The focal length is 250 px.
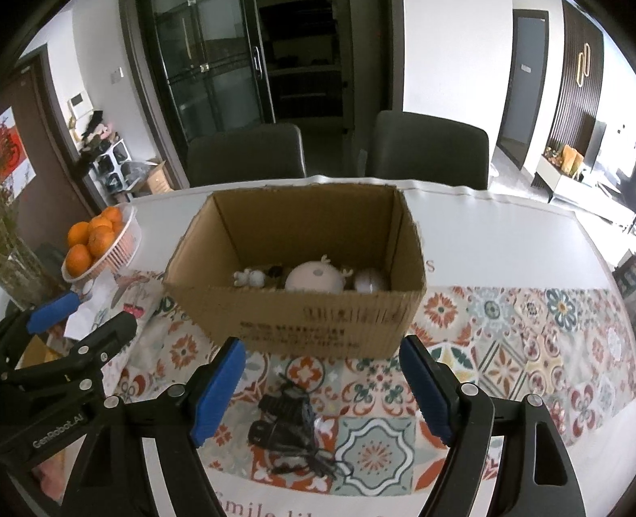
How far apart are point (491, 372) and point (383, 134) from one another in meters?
0.65

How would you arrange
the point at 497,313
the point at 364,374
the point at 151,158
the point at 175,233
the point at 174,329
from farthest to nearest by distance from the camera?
1. the point at 151,158
2. the point at 175,233
3. the point at 174,329
4. the point at 497,313
5. the point at 364,374

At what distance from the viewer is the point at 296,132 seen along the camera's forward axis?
0.56 metres

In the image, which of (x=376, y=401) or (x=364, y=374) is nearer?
(x=376, y=401)

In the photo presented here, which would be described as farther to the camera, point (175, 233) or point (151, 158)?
point (151, 158)

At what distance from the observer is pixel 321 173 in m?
1.89

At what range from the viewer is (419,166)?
657mm

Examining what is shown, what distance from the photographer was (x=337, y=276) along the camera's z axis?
30.0 centimetres

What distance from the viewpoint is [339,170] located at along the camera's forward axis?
6.249 feet

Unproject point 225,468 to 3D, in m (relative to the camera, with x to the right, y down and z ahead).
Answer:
(-0.112, 0.247, 0.201)

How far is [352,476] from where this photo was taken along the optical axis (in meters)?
0.19

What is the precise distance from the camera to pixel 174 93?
1158mm

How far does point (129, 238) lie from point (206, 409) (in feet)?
1.78

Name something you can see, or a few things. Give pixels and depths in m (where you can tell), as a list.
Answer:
- small white figurine (249,277): 0.339 m
- tangled cable (293,424)
- round white deer-shaped lamp (316,279): 0.292 m
- open cardboard box (318,323): 0.211 m

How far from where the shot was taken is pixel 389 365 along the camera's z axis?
27.8 centimetres

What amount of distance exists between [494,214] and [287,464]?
0.59 m

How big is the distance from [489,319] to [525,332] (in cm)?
7.4

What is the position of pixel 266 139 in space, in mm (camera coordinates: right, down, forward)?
(-132, -308, 578)
